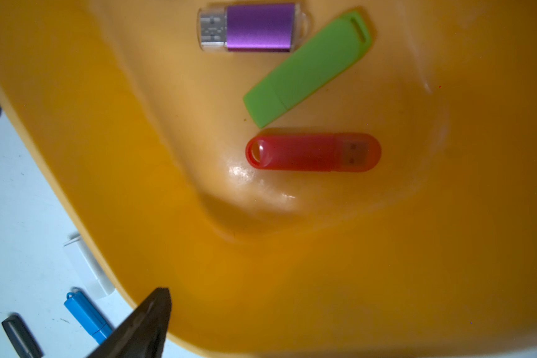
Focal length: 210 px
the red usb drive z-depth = 11.5 centimetres
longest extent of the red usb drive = 7.4 centimetres
